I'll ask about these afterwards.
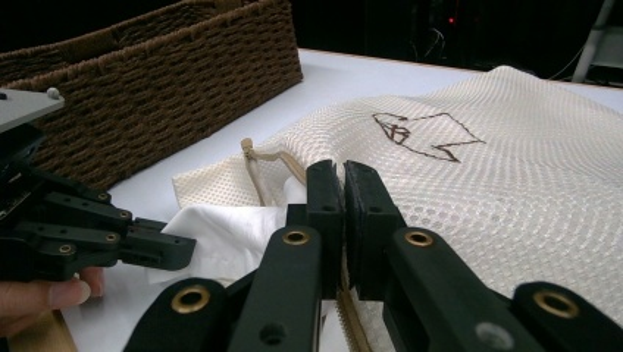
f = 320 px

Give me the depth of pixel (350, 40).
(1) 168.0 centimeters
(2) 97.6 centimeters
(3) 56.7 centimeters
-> (1)
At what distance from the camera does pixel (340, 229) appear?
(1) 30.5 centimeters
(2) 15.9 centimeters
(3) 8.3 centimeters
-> (3)
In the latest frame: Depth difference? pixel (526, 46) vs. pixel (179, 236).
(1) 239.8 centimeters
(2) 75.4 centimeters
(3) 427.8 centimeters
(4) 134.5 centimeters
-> (4)
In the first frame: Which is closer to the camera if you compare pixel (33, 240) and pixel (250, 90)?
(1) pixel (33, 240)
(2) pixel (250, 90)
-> (1)
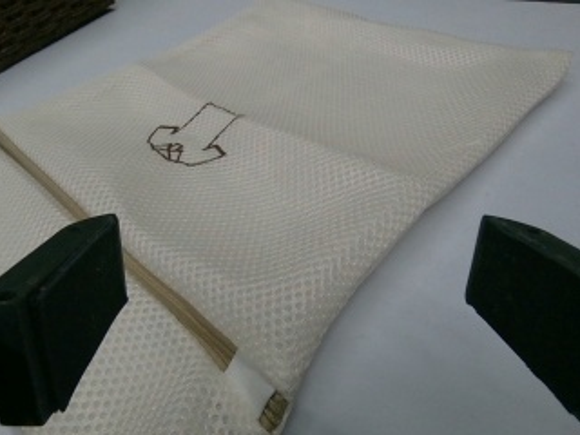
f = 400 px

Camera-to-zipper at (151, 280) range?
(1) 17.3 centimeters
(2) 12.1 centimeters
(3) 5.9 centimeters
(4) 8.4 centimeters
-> (1)
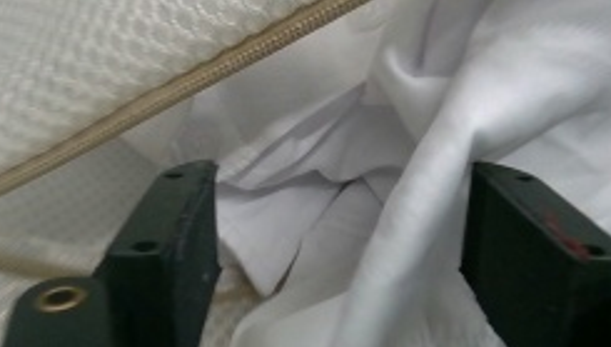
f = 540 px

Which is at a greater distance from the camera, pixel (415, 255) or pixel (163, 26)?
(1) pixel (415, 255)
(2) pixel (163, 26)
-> (2)
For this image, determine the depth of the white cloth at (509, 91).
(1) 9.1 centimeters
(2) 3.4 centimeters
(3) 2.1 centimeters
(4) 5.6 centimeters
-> (1)
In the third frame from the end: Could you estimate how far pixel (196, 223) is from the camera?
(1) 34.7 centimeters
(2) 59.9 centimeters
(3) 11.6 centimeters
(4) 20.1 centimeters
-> (4)
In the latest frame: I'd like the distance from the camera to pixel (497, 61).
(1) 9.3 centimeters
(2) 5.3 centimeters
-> (1)
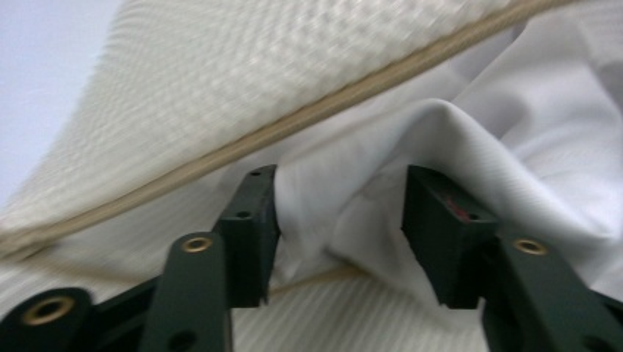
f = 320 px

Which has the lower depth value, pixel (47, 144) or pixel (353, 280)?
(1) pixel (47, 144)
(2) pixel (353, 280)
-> (2)
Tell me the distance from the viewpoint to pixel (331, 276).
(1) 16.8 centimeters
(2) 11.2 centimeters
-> (2)
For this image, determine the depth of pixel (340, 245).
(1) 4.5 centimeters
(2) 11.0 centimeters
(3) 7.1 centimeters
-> (2)
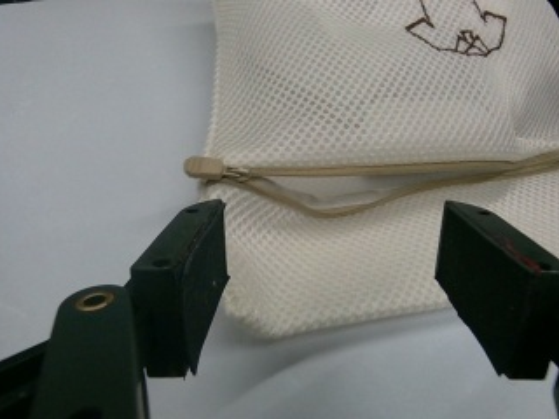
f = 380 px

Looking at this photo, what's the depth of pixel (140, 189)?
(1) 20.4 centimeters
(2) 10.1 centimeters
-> (1)
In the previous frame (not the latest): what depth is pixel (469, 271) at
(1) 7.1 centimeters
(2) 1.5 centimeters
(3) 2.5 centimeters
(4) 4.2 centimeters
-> (1)
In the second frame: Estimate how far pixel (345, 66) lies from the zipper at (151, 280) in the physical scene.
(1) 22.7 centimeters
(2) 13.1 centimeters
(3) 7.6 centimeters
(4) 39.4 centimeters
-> (1)
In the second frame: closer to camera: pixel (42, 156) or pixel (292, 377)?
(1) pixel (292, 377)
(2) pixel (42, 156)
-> (1)
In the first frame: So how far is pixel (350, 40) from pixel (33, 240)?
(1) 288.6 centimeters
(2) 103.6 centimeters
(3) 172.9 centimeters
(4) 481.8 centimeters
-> (3)
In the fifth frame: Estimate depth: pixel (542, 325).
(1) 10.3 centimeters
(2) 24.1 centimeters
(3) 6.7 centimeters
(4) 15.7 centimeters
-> (3)
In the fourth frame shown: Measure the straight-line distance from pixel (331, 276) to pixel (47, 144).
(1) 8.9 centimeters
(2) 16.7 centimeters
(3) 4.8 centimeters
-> (2)
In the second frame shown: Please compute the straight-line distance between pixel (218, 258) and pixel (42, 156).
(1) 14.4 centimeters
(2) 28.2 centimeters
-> (1)
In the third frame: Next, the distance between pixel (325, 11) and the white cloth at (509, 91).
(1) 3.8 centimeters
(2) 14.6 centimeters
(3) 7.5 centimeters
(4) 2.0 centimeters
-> (1)
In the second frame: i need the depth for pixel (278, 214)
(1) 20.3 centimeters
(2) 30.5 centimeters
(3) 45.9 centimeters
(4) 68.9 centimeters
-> (1)
